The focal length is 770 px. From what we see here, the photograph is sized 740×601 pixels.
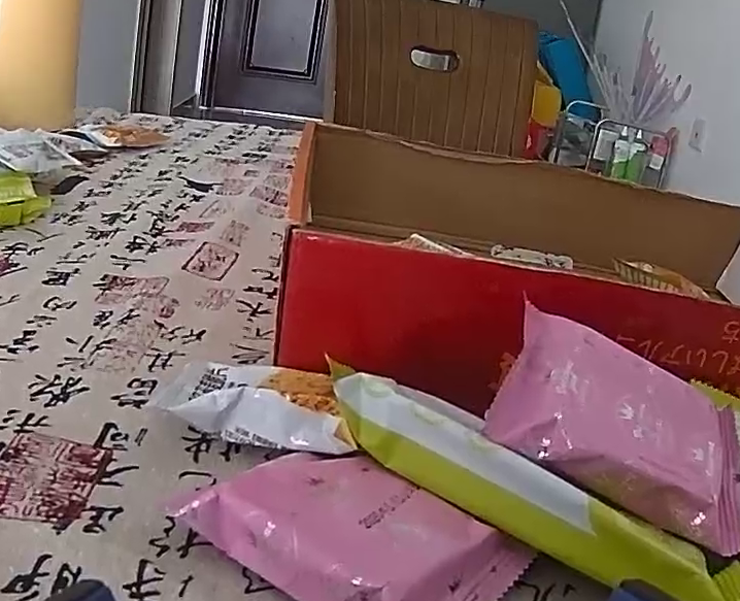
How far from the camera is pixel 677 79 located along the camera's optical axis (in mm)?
2164

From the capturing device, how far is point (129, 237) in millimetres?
437

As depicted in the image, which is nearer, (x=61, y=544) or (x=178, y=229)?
(x=61, y=544)

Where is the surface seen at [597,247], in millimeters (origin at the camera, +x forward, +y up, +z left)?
(513, 38, -155)

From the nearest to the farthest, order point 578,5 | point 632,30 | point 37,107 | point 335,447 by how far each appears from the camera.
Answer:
point 335,447 < point 37,107 < point 632,30 < point 578,5

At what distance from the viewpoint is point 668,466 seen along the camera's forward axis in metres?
0.220

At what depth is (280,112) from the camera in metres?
4.690

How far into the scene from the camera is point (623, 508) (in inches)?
8.60

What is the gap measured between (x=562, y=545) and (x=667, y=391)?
2.96 inches

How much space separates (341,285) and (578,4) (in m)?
3.080

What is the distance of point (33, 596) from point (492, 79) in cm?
127.2

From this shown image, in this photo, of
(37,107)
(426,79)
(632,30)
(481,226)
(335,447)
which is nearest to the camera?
(335,447)

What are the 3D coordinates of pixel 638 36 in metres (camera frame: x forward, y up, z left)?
(2.522, 0.959, -0.944)

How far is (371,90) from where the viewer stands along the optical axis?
1.260 meters

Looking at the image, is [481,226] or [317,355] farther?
[481,226]

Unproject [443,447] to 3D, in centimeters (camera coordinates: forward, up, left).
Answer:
(22.2, -4.3, -2.2)

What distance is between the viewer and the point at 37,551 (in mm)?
198

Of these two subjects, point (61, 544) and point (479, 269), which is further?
point (479, 269)

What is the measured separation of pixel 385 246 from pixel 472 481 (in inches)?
3.71

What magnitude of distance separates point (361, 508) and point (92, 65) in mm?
2980

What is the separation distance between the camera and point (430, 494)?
222 millimetres

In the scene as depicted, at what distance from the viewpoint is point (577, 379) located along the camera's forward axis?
238mm

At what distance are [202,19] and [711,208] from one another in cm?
434.6
